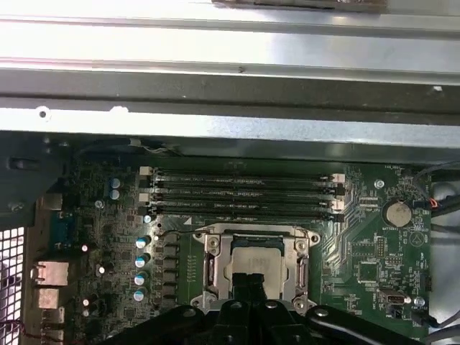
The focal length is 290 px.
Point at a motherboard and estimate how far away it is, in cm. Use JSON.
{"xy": [163, 228], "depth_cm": 23.1}
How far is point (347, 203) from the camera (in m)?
0.232
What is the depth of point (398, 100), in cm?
8.3
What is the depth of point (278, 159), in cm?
22.9
